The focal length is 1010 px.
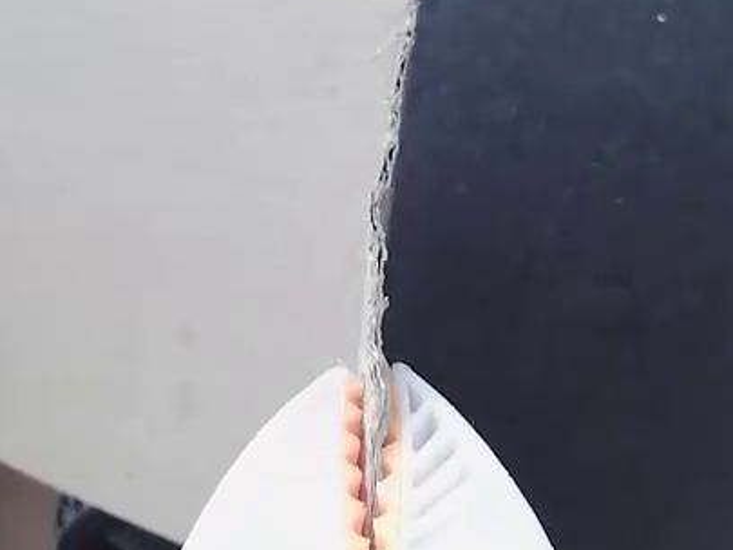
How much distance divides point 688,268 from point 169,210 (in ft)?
0.492

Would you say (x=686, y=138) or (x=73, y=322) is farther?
(x=686, y=138)

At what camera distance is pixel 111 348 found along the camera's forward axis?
198 mm

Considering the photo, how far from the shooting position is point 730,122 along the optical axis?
26.1 cm

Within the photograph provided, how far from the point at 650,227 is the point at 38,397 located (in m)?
0.167

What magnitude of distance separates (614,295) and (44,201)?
0.512 feet

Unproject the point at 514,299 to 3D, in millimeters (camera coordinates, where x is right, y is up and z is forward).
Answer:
(42, -7, 280)

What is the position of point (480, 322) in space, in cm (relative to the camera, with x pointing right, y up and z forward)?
(3.2, -1.4, 28.3)

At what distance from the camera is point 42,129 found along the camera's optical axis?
0.192 metres

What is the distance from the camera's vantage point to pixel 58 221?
196 mm

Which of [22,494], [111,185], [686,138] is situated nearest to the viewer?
[111,185]

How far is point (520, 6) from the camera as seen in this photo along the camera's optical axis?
0.914 feet

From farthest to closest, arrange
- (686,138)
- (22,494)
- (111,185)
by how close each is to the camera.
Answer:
(22,494) → (686,138) → (111,185)

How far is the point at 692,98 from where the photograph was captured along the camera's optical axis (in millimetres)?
264

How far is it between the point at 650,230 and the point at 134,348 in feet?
0.483

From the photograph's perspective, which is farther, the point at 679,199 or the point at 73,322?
the point at 679,199

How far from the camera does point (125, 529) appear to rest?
29.6 cm

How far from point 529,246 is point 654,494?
0.264 ft

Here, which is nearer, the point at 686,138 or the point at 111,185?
the point at 111,185

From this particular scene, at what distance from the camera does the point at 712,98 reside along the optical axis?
0.262 metres

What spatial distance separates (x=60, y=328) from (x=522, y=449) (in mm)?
139

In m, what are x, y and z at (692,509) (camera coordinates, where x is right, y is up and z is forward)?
(0.093, -0.068, 0.265)

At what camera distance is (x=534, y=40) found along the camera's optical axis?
0.911 feet
